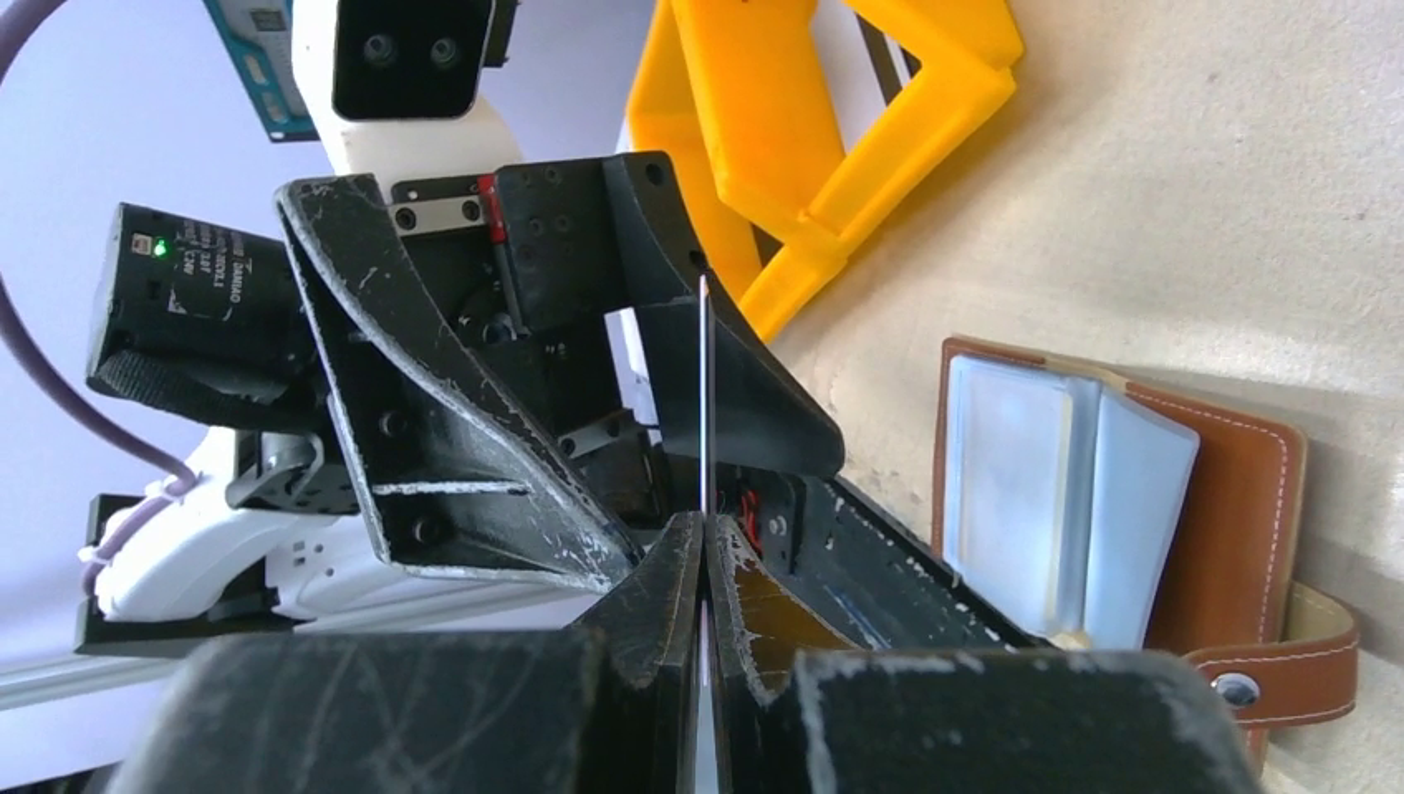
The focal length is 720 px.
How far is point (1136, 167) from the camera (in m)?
0.223
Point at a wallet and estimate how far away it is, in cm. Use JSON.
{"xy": [1288, 649], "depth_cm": 16.7}
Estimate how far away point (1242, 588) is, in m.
0.197
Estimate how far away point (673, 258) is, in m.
0.216
